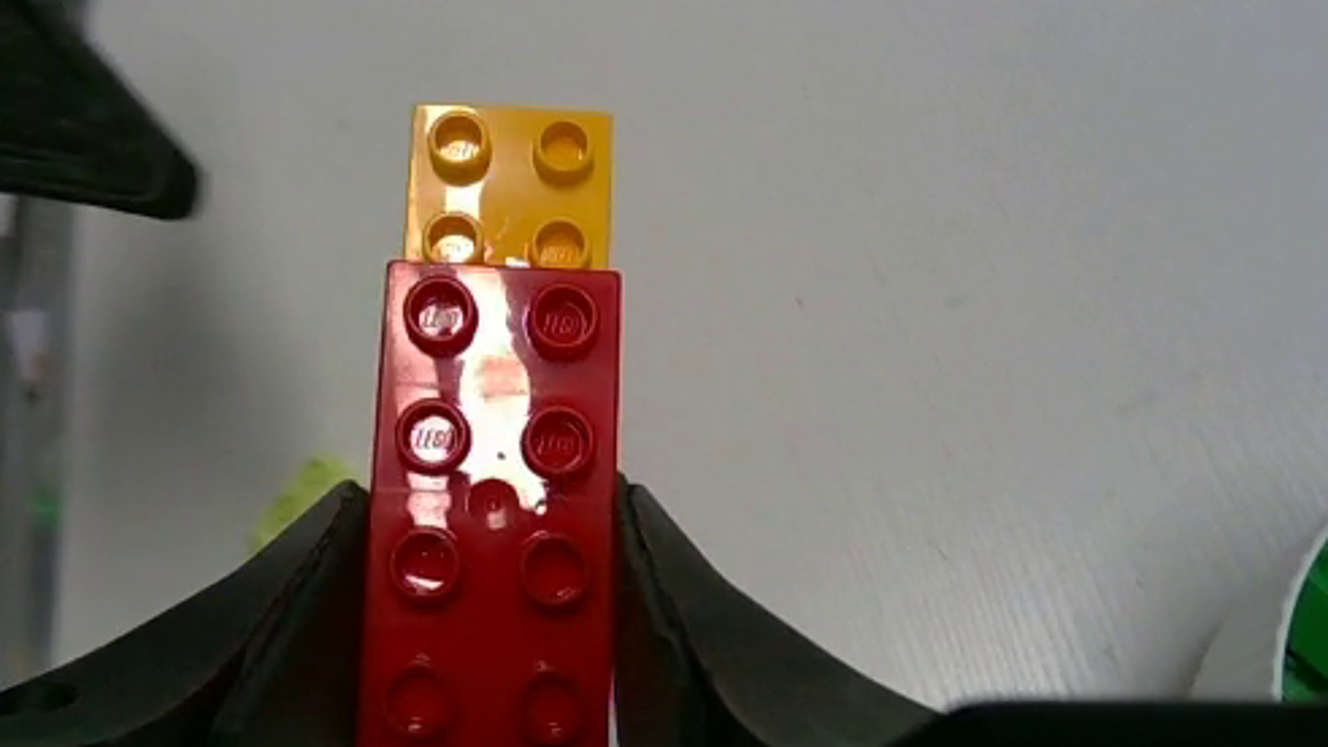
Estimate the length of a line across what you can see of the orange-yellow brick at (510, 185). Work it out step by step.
Physical size ≈ 3.1 cm
Edges: (409, 181), (612, 190)
Size in the image = sqrt((612 - 409)^2 + (190 - 181)^2) = 203 px
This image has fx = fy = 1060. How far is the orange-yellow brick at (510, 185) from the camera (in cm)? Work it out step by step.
Depth = focal length * physical size / size in the image = 1060 * 3.1 / 203 = 16.2 cm
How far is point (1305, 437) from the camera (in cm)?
31.5
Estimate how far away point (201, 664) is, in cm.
8.4
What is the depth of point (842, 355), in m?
0.364
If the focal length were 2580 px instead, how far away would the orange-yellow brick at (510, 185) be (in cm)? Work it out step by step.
Depth = focal length * physical size / size in the image = 2580 * 3.1 / 203 = 39.4 cm
